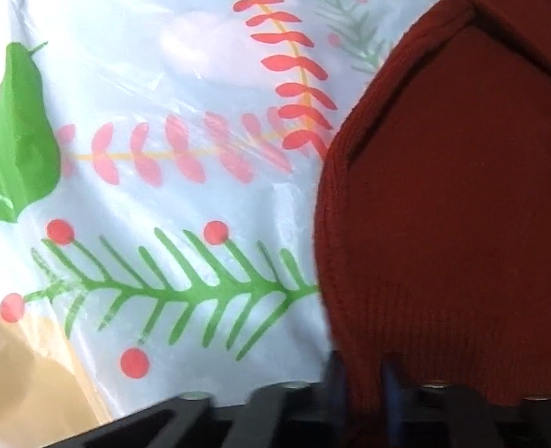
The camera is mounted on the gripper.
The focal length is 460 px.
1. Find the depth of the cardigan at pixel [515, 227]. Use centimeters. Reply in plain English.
The cardigan at pixel [515, 227] is at a depth of 21.4 centimeters.
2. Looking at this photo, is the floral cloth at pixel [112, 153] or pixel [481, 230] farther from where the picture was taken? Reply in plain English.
Between the floral cloth at pixel [112, 153] and pixel [481, 230], the greater distance from the camera belongs to pixel [481, 230].
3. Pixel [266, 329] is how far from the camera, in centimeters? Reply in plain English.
From the lens, pixel [266, 329] is about 16.3 centimeters away.
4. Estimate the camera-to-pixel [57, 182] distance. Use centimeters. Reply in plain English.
Measured from the camera, pixel [57, 182] is 15.9 centimeters away.
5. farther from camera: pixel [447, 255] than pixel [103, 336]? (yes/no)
Yes.
